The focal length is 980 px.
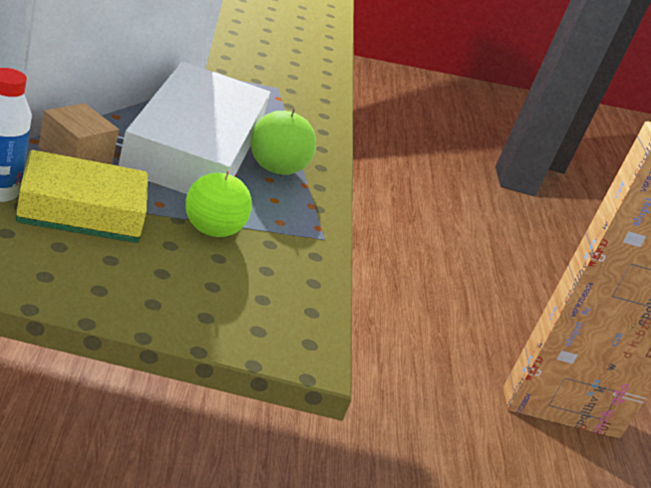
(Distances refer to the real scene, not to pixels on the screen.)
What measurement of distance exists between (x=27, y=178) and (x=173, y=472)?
115.7 centimetres

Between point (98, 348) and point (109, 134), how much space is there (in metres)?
0.266

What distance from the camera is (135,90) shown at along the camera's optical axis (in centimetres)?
111.9

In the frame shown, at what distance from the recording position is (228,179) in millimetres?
937

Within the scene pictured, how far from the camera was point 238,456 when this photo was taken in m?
2.002

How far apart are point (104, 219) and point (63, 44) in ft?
0.674

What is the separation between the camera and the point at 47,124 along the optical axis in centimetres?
97.3

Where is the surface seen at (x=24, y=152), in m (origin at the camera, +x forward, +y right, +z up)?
(0.890, -0.276, 0.084)

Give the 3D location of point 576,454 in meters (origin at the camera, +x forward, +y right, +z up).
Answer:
(2.336, 0.599, -0.503)

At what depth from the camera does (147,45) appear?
1.094 meters

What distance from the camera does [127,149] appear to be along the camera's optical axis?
99.0 cm

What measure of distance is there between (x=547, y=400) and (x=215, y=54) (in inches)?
55.39

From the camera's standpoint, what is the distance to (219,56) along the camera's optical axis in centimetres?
132.1

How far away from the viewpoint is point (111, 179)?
917mm

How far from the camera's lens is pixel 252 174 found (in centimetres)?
108.1

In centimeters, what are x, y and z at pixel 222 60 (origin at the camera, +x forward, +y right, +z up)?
(131.3, -13.8, 24.7)
